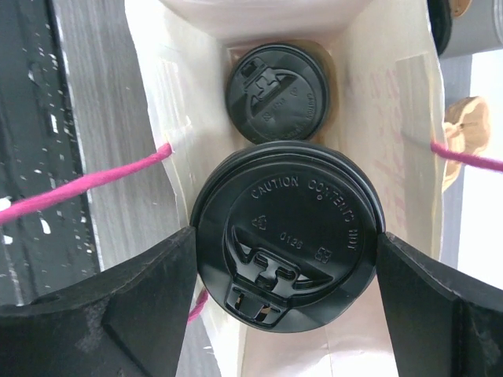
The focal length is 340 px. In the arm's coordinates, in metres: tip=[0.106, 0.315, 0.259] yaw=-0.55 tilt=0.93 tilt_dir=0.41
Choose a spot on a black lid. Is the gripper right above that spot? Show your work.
Black lid: at (287, 216)
Where the gripper would land: (286, 234)
Offset right in the image ~ -0.004 m
Offset up in the image ~ 0.010 m
Image right, in the arm's axes = (cos(yaw), sin(yaw)) = (cos(-0.55), sin(-0.55)) = (0.853, -0.523)
Image up, in the arm's axes = (-sin(yaw), cos(yaw)) = (0.523, 0.853)
Move = offset right * image right + offset up * image up = -0.004 * (0.853, -0.523) + 0.010 * (0.523, 0.853) = (0.002, 0.011) m
Target = tip + move = (0.106, 0.315) + (0.002, 0.011) = (0.108, 0.326) m
Length of the move = sqrt(0.002**2 + 0.011**2) = 0.011 m
Lined up (within 0.02 m)? 0.011 < 0.02, so yes
